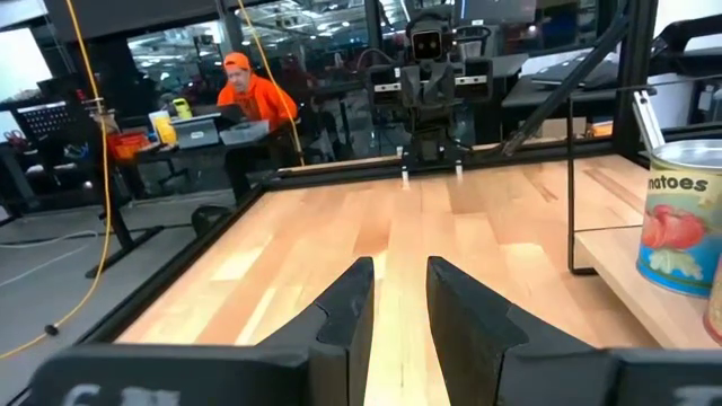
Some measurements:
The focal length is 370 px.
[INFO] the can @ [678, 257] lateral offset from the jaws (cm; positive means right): 21
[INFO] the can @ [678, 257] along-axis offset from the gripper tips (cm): 13
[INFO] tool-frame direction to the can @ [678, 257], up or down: down
